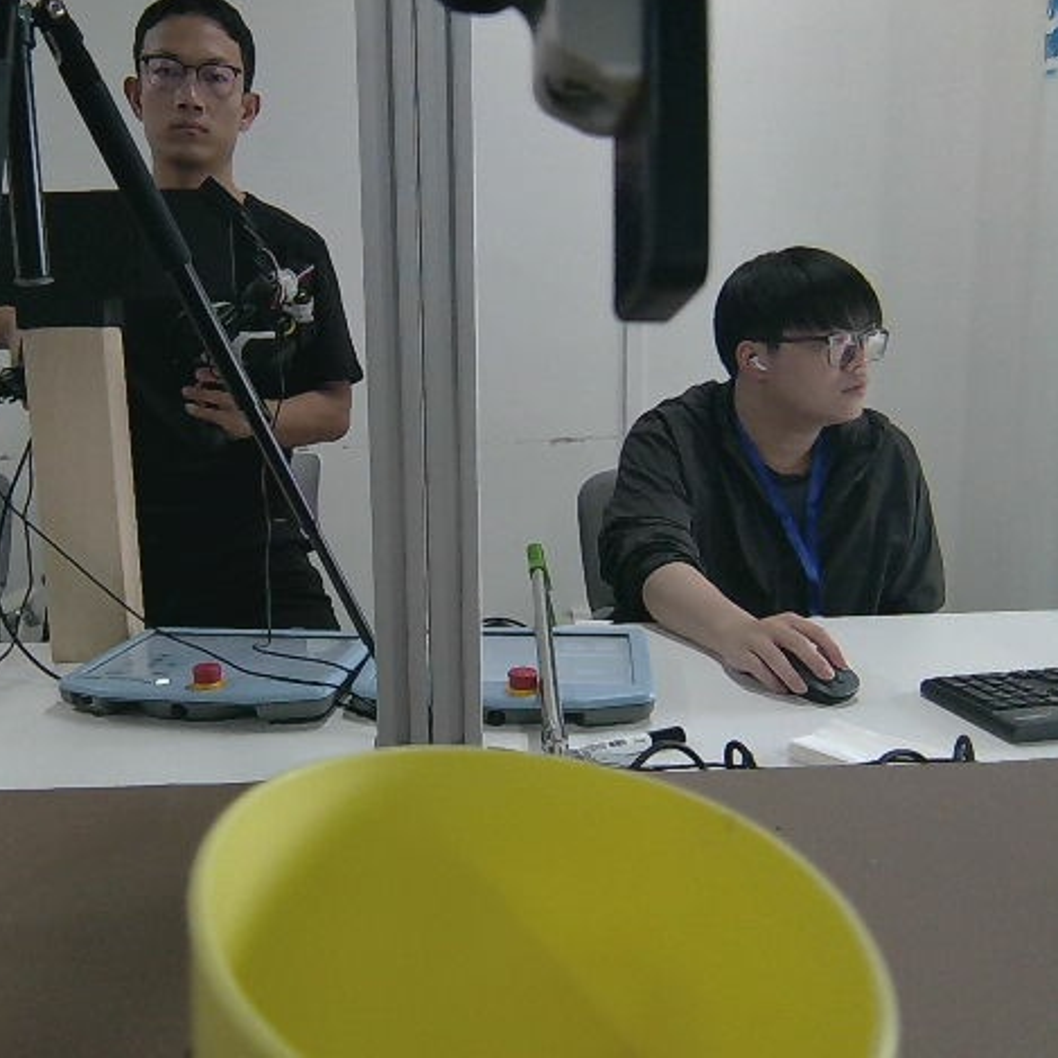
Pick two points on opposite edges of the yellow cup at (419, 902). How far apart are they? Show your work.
Actual size: about 7.0 cm
Edges: (190, 902), (844, 902)
Size in pixels = 844 - 190 = 654 px
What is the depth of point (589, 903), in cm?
13.8
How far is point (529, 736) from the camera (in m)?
0.965
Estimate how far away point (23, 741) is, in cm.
101.5
